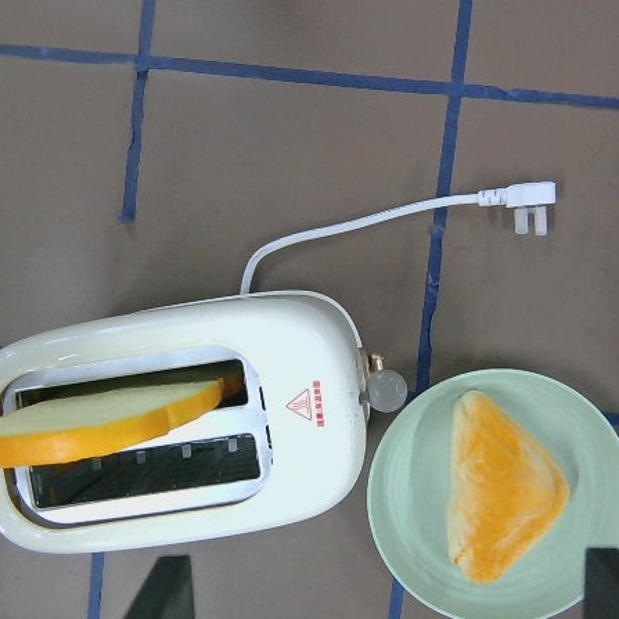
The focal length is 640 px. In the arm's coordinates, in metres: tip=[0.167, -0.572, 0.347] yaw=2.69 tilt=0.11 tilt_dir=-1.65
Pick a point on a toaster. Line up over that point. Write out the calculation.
Toaster: pixel (273, 457)
Spot straight below the gripper: (372, 403)
Offset right in the image ≈ -0.056 m
Offset up in the image ≈ -0.011 m
Image right, in the arm's axes = (cos(yaw), sin(yaw)) = (cos(2.69), sin(2.69)) = (-0.900, 0.436)
Image up, in the arm's axes = (-sin(yaw), cos(yaw)) = (-0.436, -0.900)
Move = offset right × image right + offset up × image up = -0.056 × (-0.900, 0.436) + (-0.011) × (-0.436, -0.900) = (0.055, -0.015) m
Goal = tip + move = (0.167, -0.572) + (0.055, -0.015) = (0.222, -0.587) m
Distance to move = √(0.055² + (-0.015)²) = 0.057 m
Already lined up (within 0.02 m)? 0.057 ≥ 0.02, so no
